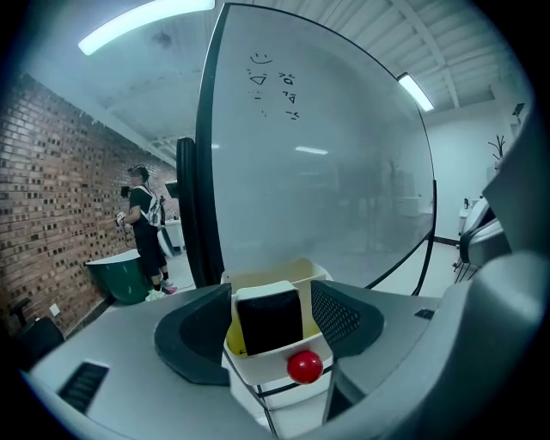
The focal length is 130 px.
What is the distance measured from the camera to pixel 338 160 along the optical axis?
195 mm

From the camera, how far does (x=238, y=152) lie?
0.486 ft

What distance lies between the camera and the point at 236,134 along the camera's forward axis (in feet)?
0.47

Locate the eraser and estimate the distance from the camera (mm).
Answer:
(268, 320), 83 mm

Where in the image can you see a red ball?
(304,367)

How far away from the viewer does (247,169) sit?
15.3cm

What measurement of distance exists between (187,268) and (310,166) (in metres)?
2.49

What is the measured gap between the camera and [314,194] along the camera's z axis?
0.19 metres

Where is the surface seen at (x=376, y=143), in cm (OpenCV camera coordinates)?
(23.8, -17.7, 23.0)

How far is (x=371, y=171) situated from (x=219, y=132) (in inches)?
11.34

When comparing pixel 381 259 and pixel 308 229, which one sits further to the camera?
pixel 381 259

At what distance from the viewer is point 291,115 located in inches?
6.44

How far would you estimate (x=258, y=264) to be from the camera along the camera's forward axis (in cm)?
16.8

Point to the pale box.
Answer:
[257,369]

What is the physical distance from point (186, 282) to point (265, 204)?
2.05 m

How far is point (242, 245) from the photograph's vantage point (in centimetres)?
16.0

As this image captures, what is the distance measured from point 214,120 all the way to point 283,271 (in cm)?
22.2

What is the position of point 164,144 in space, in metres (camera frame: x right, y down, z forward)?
(-2.749, -1.880, 2.396)

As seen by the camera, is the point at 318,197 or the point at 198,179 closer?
the point at 198,179

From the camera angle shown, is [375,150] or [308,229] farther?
[375,150]
